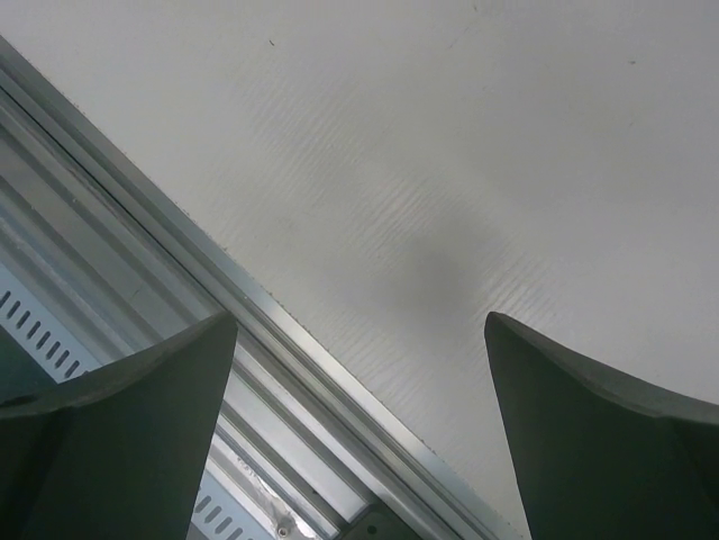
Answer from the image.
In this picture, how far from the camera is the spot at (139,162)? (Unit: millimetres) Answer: about 312 millimetres
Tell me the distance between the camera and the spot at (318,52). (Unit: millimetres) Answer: about 292 millimetres
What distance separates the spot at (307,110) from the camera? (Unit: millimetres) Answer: about 295 millimetres
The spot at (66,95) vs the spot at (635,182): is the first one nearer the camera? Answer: no
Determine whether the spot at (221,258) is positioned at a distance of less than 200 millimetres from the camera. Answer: no
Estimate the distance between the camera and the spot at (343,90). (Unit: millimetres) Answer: about 291 millimetres
